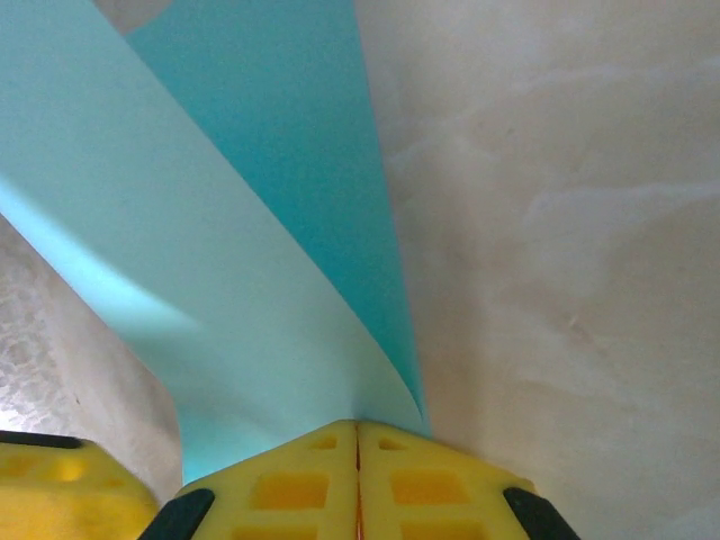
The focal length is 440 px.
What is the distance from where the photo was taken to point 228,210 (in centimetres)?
9.4

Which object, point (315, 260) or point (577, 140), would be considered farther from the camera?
point (315, 260)

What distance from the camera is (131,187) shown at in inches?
4.48

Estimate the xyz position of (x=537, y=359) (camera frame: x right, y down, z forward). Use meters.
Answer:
(0.025, 0.012, 0.063)

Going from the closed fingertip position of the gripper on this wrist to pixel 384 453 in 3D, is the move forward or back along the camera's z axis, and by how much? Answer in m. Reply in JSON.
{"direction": "back", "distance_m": 0.020}

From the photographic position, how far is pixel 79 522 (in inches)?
4.20

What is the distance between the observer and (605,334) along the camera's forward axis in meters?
0.06

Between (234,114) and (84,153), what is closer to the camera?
(234,114)

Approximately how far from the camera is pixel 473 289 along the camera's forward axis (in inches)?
2.61

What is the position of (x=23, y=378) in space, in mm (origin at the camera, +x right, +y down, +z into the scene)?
(-223, 69, 289)

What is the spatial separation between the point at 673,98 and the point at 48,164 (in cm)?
15.2

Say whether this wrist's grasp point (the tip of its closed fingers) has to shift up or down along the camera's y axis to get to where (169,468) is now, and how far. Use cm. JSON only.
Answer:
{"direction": "down", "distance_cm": 3.8}

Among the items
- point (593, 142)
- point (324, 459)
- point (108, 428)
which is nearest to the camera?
point (593, 142)

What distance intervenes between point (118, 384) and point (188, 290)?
90mm

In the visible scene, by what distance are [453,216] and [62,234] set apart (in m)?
0.14

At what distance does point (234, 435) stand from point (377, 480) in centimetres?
7.1

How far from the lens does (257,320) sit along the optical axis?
0.326ft

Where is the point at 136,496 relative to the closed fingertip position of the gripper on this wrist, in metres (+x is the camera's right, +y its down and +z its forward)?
(-0.056, 0.020, 0.015)

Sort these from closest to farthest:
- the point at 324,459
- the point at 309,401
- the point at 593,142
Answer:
the point at 593,142 < the point at 324,459 < the point at 309,401

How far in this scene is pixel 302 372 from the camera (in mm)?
95

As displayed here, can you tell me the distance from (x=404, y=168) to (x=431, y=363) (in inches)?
1.29

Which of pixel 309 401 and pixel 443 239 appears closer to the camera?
pixel 443 239

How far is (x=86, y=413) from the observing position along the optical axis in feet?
0.71

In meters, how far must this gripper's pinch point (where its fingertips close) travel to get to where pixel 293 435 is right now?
0.02

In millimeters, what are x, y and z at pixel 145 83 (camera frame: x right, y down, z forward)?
(-48, -42, 97)

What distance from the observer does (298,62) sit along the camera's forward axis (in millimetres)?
71
